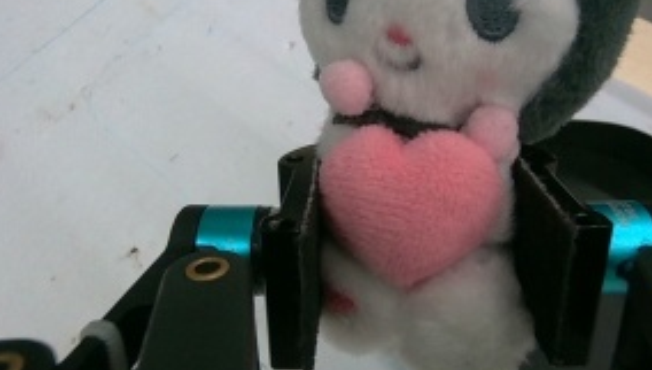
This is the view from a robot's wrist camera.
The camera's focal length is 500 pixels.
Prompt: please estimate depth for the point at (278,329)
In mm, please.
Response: 78 millimeters

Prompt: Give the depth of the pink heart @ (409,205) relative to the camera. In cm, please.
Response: 8.0 centimeters

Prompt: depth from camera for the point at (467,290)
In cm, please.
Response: 8.3 centimeters

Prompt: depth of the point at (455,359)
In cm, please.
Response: 8.5 centimeters

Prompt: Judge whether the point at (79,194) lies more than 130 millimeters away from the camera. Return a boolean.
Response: True

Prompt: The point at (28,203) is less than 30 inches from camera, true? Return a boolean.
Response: True

